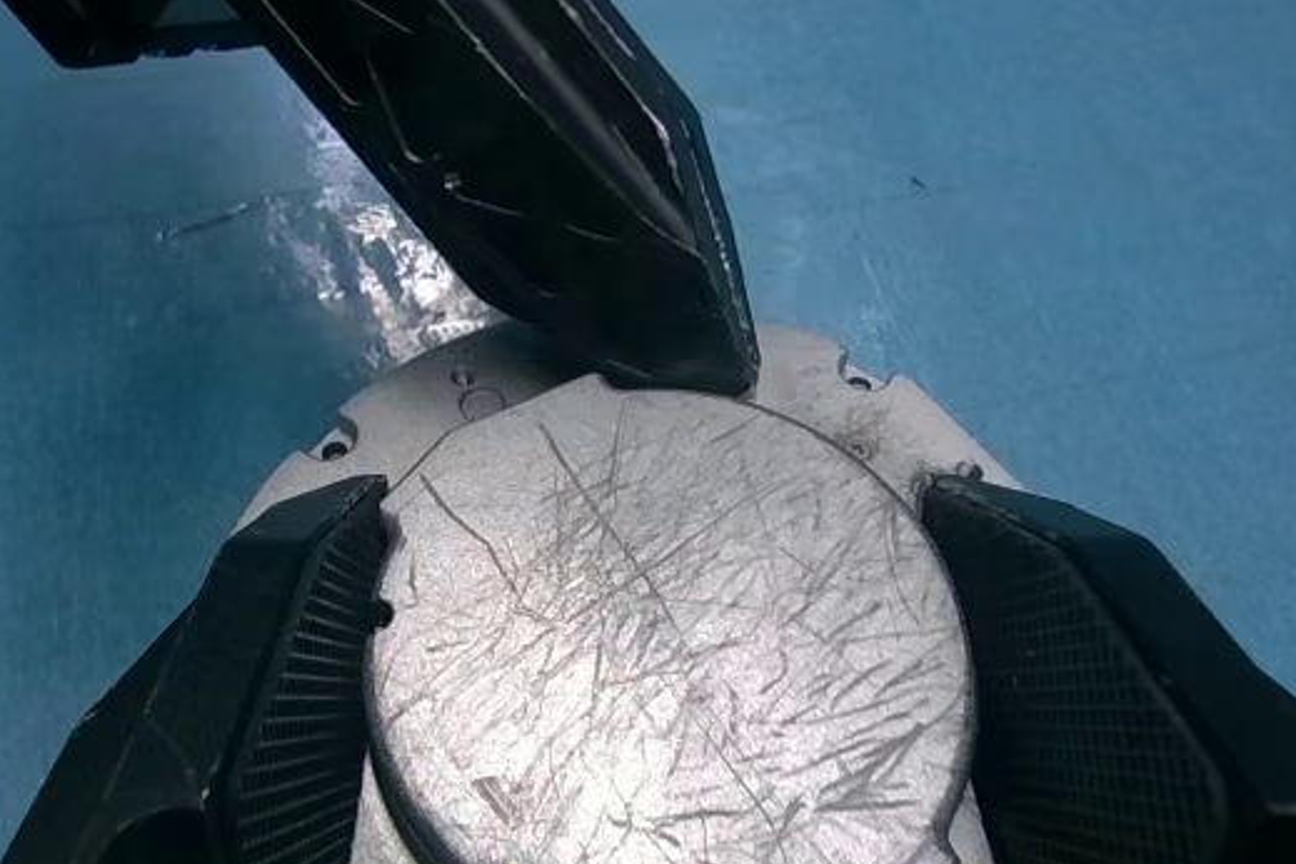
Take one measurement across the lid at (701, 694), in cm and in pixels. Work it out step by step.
Actual size: about 5.0 cm
Endpoints: (371, 646), (968, 734)
Apparent size = sqrt((968 - 371)^2 + (734 - 646)^2) = 603 px
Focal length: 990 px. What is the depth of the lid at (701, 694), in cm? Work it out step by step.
Depth = focal length * actual size / apparent size = 990 * 5.0 / 603 = 8.2 cm
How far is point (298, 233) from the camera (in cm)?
17.8
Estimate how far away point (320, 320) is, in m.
0.168
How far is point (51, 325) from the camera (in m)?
0.163
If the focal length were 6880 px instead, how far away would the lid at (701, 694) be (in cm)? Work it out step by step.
Depth = focal length * actual size / apparent size = 6880 * 5.0 / 603 = 57.0 cm
